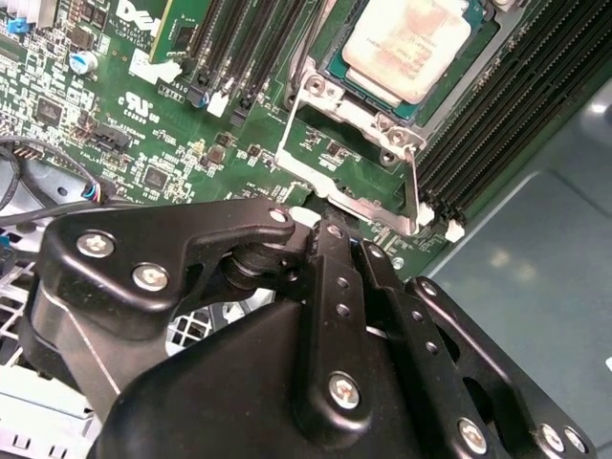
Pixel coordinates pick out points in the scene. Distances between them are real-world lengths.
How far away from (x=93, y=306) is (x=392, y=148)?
15.5 centimetres

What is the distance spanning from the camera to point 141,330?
0.066 m

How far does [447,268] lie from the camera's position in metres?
0.218

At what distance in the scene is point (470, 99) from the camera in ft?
0.583

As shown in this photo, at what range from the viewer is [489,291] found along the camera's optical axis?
18.2 cm

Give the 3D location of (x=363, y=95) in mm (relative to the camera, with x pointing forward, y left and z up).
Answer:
(174, -27, 61)

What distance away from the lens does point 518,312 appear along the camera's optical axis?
0.162m

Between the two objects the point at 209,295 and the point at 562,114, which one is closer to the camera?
the point at 209,295

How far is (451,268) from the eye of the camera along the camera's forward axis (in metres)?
0.214

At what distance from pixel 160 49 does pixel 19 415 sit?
18.9 cm

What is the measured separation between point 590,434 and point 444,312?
6.4 centimetres

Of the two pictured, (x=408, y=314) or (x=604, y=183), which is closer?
(x=408, y=314)

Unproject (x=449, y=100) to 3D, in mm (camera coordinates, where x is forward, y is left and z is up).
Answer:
(177, -68, 60)

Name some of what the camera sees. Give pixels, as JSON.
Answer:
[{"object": "cpu cover", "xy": [359, 201]}]

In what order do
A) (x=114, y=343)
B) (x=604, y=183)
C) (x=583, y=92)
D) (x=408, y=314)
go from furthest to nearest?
(x=583, y=92) → (x=604, y=183) → (x=408, y=314) → (x=114, y=343)

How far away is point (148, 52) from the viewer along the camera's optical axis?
0.560 ft

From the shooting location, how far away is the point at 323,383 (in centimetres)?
6.1
